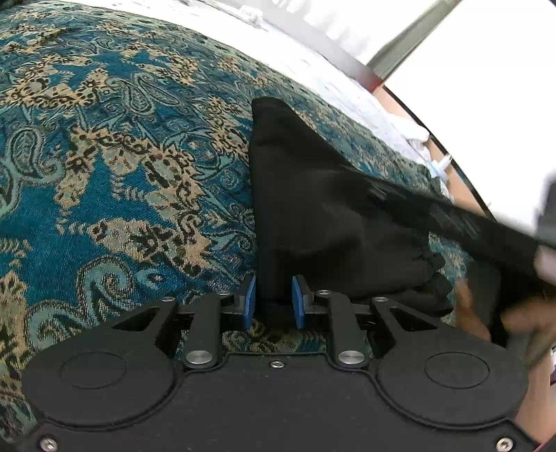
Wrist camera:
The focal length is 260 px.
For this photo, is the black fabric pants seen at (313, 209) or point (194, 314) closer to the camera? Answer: Point (194, 314), by the look of it.
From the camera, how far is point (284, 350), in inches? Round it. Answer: It's about 6 inches away.
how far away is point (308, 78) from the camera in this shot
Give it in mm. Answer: Roughly 726 millimetres.
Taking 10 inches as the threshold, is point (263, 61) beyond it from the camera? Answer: Yes
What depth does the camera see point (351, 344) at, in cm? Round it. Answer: Around 7 centimetres.
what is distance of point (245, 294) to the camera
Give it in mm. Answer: 109 millimetres from the camera.
